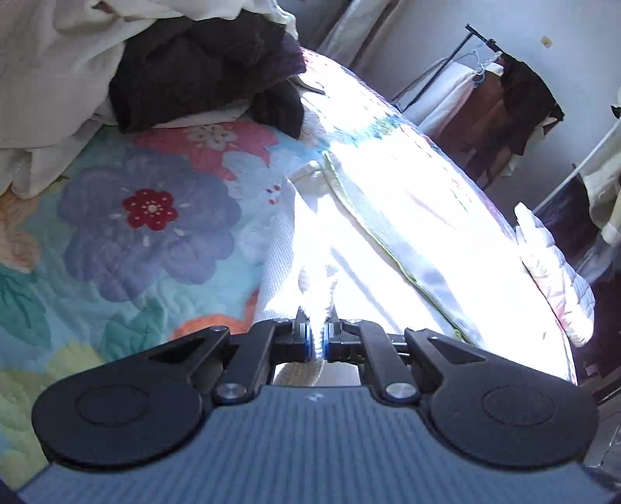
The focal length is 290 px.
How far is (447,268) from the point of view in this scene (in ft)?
1.256

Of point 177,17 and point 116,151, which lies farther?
point 116,151

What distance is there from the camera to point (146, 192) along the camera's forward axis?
0.223 m

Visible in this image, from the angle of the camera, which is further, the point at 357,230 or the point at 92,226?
the point at 357,230

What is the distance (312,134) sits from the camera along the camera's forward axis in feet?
1.432

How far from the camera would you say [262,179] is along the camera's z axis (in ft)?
1.021

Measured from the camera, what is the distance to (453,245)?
44.2 centimetres

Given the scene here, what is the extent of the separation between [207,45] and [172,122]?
96 millimetres

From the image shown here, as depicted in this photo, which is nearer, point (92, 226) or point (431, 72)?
point (92, 226)

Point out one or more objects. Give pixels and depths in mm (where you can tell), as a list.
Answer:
- dark garment (202, 70): 260 mm
- white waffle-knit garment (280, 252)
- clothes rack (491, 44): 892 mm
- floral quilt (148, 217): 211 mm

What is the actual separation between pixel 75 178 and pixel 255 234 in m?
0.178

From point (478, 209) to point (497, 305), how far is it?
37.5cm

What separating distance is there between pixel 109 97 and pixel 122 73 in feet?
0.081

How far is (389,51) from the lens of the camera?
125.0 cm

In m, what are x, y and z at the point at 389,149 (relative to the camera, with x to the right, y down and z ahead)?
(0.165, -0.198, 0.595)

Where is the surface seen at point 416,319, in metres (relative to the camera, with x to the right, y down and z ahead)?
(0.111, 0.085, 0.294)

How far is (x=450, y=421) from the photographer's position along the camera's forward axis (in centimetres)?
4.7

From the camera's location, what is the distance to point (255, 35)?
301mm
